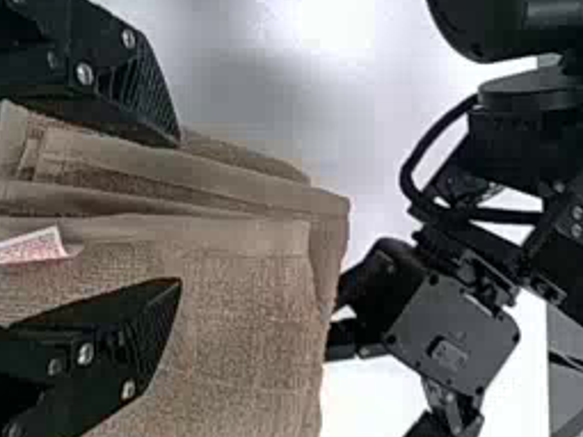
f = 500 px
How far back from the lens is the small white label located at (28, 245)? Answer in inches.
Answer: 8.8 inches
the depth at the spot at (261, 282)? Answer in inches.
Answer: 8.9 inches
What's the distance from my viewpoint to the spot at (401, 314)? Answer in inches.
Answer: 9.4 inches
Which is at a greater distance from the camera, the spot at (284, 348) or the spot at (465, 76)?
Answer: the spot at (465, 76)
